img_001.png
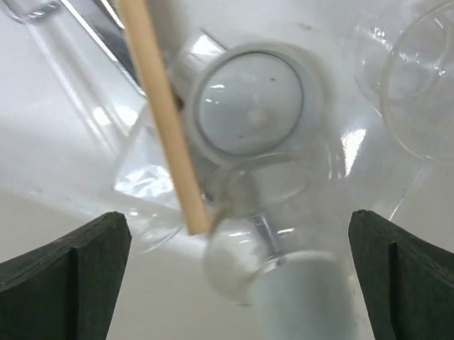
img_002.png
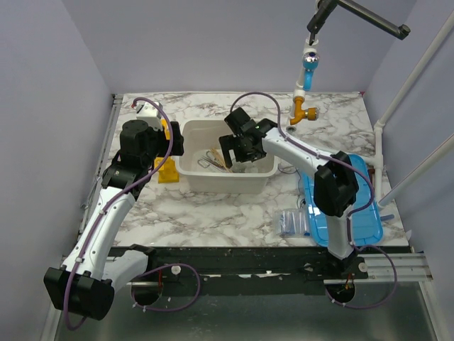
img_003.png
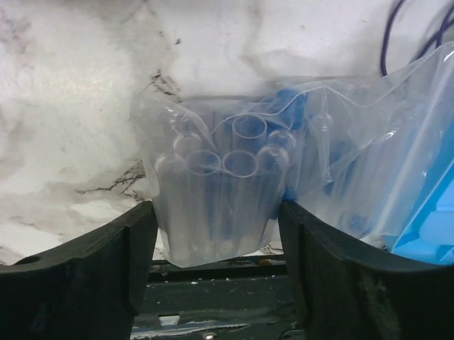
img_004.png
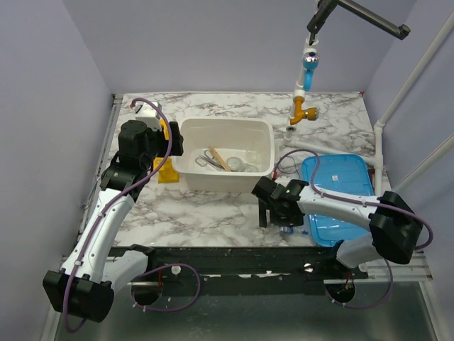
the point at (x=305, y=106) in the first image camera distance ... 20.7 cm.
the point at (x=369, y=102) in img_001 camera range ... 20.1 cm.
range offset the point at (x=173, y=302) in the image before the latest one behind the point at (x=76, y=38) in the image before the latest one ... 11.1 cm.
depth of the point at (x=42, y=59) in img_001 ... 21.5 cm.
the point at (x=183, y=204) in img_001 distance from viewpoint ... 20.2 cm.
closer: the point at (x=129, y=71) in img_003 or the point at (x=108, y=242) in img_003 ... The point at (x=108, y=242) in img_003.
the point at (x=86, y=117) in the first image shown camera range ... 22.7 cm.
